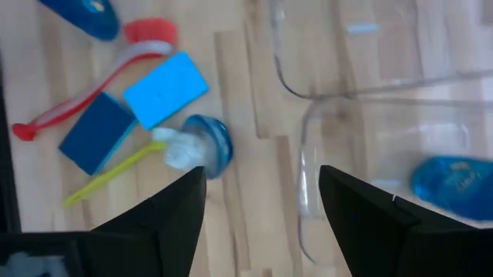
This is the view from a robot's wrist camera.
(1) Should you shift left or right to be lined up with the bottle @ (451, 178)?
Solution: Right
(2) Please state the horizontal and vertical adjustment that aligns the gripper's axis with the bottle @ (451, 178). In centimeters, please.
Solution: 22.1 cm to the right / 8.5 cm down
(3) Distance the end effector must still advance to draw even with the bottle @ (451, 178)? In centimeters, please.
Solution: Roughly 14.9 cm
